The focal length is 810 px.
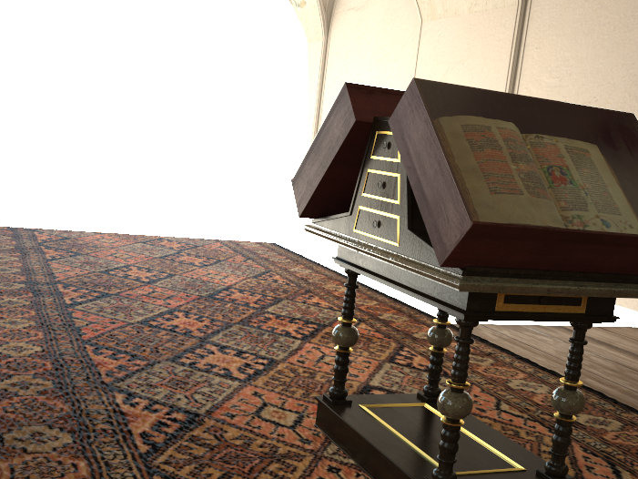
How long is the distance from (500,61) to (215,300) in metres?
7.54

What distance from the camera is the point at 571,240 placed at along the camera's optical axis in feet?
10.6

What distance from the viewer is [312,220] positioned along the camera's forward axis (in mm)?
4608

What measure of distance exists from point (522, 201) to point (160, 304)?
485cm

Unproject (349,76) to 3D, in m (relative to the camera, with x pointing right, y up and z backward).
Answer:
(0.71, 3.74, -18.77)

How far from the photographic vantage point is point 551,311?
11.7 ft

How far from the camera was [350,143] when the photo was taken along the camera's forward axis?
4.10 metres

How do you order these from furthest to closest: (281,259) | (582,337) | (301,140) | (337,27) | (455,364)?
(301,140) → (337,27) → (281,259) → (582,337) → (455,364)

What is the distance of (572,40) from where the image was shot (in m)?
11.9

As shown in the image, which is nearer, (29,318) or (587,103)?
(29,318)

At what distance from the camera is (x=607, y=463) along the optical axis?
462cm

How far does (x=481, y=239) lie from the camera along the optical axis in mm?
3084

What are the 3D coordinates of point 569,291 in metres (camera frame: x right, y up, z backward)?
(1.05, -0.22, -3.38)

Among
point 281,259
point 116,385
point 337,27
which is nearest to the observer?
point 116,385

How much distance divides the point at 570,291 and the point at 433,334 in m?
1.49

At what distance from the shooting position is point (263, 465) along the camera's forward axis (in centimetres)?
402

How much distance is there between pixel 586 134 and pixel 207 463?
239cm

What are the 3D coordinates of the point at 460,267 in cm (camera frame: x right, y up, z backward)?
(57, -11, -321)

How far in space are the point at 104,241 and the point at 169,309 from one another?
394cm

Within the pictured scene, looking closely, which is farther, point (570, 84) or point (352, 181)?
point (570, 84)

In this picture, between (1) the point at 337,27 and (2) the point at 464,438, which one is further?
(1) the point at 337,27

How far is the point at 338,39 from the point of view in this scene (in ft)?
64.0

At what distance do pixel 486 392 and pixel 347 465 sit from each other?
6.41 ft
